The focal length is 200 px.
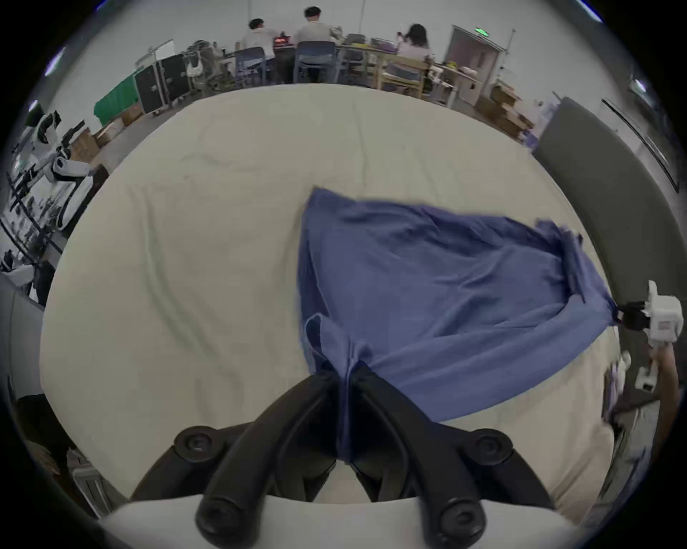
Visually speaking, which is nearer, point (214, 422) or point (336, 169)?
point (214, 422)

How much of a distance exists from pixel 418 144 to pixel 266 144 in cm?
35.0

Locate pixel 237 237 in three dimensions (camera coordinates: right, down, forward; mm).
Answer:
(-140, -50, 241)

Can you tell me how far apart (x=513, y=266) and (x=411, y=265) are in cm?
19.2

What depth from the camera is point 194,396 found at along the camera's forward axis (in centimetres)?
15.3

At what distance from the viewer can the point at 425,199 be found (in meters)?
0.30

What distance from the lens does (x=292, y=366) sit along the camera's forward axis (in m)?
0.18

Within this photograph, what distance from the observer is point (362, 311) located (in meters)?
0.19

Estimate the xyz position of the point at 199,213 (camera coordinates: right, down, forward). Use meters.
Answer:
(-0.225, -0.097, 0.256)

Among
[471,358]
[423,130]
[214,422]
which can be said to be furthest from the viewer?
[423,130]

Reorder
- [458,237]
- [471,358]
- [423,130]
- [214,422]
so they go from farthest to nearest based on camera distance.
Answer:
[423,130] → [458,237] → [471,358] → [214,422]

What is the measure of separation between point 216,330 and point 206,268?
0.08 metres

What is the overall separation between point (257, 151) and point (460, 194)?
41.0cm

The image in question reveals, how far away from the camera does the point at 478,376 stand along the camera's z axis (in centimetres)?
17.9

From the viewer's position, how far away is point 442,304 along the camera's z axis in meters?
0.21

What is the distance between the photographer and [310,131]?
1.269 ft

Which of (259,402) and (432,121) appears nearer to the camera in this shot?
(259,402)

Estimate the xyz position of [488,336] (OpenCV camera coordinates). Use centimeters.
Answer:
(17.2, 7.3, 19.5)

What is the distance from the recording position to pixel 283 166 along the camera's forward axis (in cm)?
31.5

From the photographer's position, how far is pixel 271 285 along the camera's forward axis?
21.7 centimetres

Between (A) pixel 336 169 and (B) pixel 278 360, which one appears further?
(A) pixel 336 169

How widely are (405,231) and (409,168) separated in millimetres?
189

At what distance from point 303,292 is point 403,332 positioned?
112 mm
